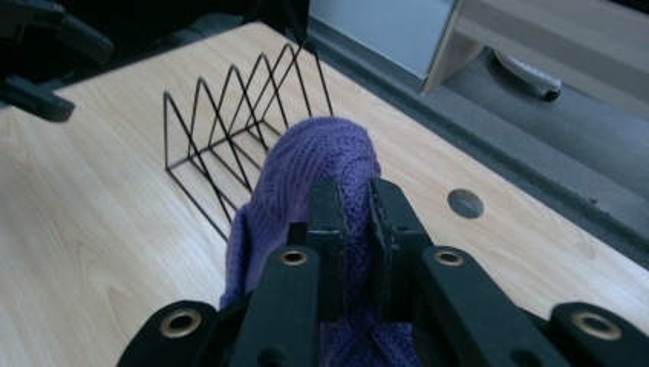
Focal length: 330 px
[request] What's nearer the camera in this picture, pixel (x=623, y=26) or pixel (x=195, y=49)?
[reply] pixel (x=195, y=49)
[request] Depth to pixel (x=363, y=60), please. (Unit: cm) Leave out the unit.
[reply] 169.5
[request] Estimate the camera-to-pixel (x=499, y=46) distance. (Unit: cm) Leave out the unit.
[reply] 125.2
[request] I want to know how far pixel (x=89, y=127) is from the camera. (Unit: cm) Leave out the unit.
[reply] 47.1
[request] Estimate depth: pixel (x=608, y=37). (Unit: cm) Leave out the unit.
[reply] 102.3
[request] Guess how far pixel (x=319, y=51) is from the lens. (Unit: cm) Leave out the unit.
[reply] 176.9
